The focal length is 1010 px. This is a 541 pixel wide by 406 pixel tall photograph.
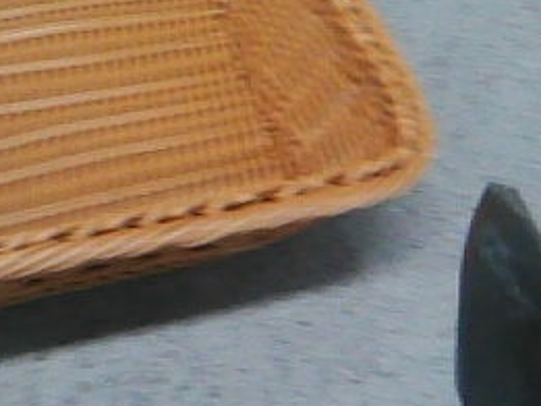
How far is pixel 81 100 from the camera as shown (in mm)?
434

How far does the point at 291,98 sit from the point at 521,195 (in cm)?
10.2

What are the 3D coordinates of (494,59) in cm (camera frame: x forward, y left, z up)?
(48.7, -10.8, 6.9)

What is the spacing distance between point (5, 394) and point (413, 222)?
169mm

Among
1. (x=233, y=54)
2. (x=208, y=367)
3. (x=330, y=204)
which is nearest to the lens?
(x=330, y=204)

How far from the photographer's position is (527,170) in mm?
438

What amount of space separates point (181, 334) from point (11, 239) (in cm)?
8.7

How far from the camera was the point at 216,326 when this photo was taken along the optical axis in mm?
377

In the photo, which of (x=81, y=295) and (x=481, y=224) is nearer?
(x=481, y=224)

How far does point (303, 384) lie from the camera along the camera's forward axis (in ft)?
1.198

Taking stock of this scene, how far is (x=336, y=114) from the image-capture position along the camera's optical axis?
394 millimetres

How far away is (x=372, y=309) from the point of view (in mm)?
386

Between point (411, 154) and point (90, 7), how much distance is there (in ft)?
0.659

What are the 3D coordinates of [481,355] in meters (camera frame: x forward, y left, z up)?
(0.111, -0.022, -0.016)

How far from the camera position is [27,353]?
0.365m

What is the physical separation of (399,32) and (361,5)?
0.097 meters

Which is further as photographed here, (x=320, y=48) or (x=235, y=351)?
(x=320, y=48)

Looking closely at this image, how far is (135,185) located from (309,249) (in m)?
0.073

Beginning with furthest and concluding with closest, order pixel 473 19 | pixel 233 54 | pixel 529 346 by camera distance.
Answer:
pixel 473 19, pixel 233 54, pixel 529 346

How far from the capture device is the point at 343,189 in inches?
13.35

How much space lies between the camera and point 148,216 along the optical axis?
0.321 meters

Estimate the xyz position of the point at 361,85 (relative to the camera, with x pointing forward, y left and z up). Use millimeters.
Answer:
(385, -35, 44)

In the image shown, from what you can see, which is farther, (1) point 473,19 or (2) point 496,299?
(1) point 473,19
